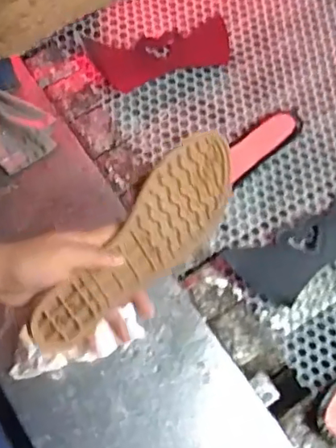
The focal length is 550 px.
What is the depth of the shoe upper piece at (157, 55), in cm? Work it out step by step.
Opposite edges: (91, 63), (229, 38)
Physical size ≈ 20.4 cm
Size in the image = √((229 − 91)² + (63 − 38)²) = 140 px
Depth = focal length × physical size / size in the image = 550 × 20.4 / 140 = 80.1 cm
